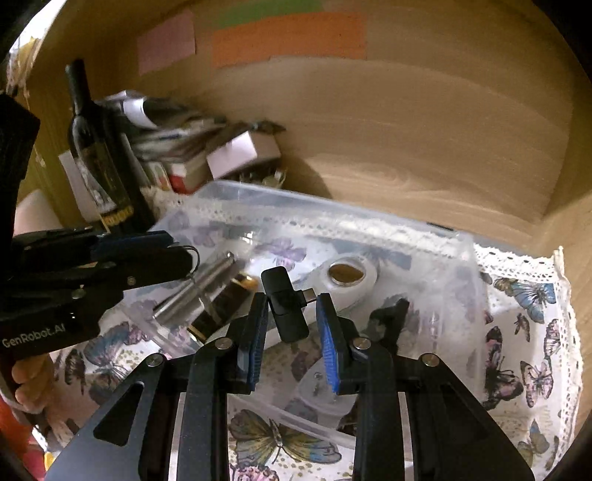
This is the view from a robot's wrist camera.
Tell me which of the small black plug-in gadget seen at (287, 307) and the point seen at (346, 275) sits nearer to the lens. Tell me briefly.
The small black plug-in gadget, I think.

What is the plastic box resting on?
It rests on a white, lace-edged cloth printed with butterflies.

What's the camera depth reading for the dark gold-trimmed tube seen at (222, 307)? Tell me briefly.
About 18.6 cm from the camera.

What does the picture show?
A black gripper holds a small black gadget over a clear plastic box of odds and ends, with a dark bottle and a pile of papers behind.

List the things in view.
Gripper, small black gadget, clear plastic box, tubes, white tape roll, dark bottle, papers, butterfly cloth, sticky notes, part of a hand

